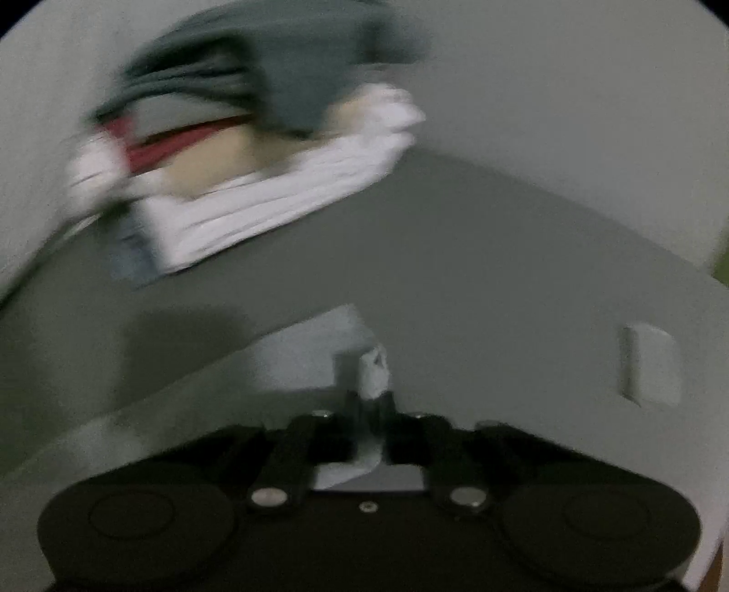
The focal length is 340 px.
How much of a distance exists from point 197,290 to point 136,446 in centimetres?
13.4

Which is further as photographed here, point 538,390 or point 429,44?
point 429,44

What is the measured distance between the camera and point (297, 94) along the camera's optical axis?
0.589 feet

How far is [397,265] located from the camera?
244 millimetres

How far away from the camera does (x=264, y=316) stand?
22.2 centimetres

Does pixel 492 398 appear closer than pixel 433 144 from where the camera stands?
Yes

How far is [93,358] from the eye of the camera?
20.6cm

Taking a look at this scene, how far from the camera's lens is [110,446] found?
15.7 cm

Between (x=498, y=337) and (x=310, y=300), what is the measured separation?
125mm

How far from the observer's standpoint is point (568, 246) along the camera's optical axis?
24.2 cm

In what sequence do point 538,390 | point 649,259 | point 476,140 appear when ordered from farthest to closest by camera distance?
1. point 476,140
2. point 649,259
3. point 538,390

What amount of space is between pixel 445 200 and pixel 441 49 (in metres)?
0.168

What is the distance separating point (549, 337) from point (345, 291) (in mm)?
138

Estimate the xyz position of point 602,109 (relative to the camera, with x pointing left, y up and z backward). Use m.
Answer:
(-0.201, 0.183, -0.204)

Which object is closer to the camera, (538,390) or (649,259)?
(538,390)

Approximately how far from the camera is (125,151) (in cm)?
19.7

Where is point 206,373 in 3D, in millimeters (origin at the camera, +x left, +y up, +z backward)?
(105, -35, -193)

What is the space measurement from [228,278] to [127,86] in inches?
9.42

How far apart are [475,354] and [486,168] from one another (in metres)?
0.241

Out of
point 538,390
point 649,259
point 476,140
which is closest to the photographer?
point 538,390

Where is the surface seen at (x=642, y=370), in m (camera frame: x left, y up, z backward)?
(-0.171, -0.033, -0.163)

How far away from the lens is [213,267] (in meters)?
0.261

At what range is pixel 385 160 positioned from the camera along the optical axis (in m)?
0.319
